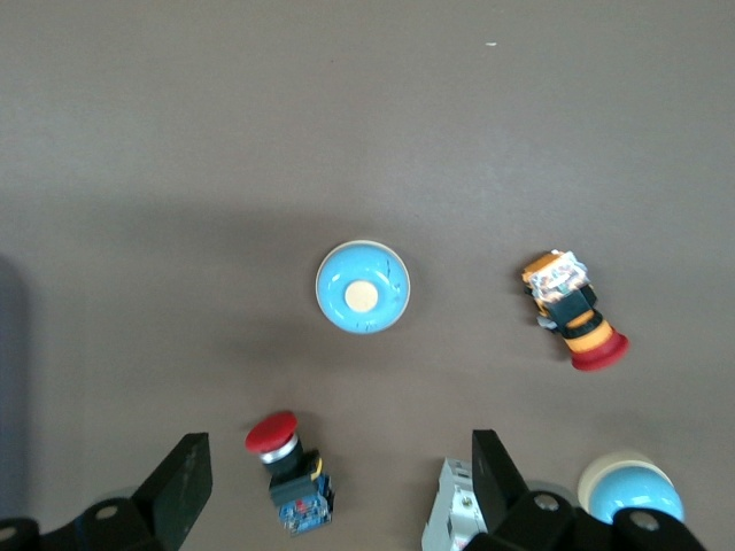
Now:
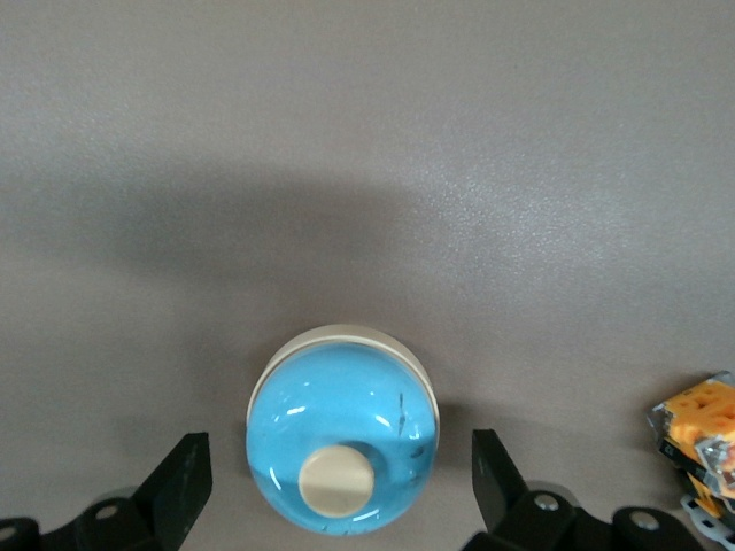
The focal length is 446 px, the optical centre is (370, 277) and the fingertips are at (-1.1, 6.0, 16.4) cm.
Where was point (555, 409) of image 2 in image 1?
[469, 275]
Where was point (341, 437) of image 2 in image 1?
[362, 278]
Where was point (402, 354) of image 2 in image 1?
[387, 247]
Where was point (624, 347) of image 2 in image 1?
[501, 239]
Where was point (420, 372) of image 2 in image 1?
[397, 256]
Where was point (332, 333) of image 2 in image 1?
[351, 241]
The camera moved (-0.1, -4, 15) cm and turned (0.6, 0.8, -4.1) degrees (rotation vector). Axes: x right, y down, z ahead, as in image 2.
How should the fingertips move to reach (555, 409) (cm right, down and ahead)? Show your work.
In image 1: (469, 275)
Lens distortion: small
Without the rotation = (469, 275) rotated by (-0.6, -0.8, 4.1) degrees = (462, 287)
Parallax in y = 287 - 409 = -122 px
Pixels from centre = 287 - 277 = 10 px
Depth = (focal length * move down - pixels from centre * move ahead) / parallax = (446 * (-4) - 10 * 15) / (-122) = (-1784 - 150) / (-122) = -1934 / (-122) = 15.9 cm
Right of the camera = (x - centre x) * depth / focal length = (555 - 370) * 15.9 / 446 = 6.6 cm
Down from the camera = (y - centre y) * depth / focal length = (409 - 277) * 15.9 / 446 = 4.7 cm
From the fingertips = (right, down, depth) - fingertips = (6.6, 4.7, 15.9) - (-1.1, 6.0, 16.4) = (7.7, -1.3, -0.5) cm
Would the fingertips close on that exact spot? no
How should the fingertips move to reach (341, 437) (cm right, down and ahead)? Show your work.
In image 1: (362, 278)
Lens distortion: small
Without the rotation = (362, 278) rotated by (-0.6, -0.8, 4.1) degrees = (356, 282)
Parallax in y = 282 - 437 = -155 px
Pixels from centre = 282 - 277 = 5 px
Depth = (focal length * move down - pixels from centre * move ahead) / parallax = (446 * (-4) - 5 * 15) / (-155) = (-1784 - 75) / (-155) = -1859 / (-155) = 12.0 cm
Right of the camera = (x - centre x) * depth / focal length = (341 - 370) * 12.0 / 446 = -0.8 cm
Down from the camera = (y - centre y) * depth / focal length = (437 - 277) * 12.0 / 446 = 4.3 cm
From the fingertips = (right, down, depth) - fingertips = (-0.8, 4.3, 12.0) - (-1.1, 6.0, 16.4) = (0.3, -1.7, -4.4) cm
Would the fingertips close on that exact spot? no
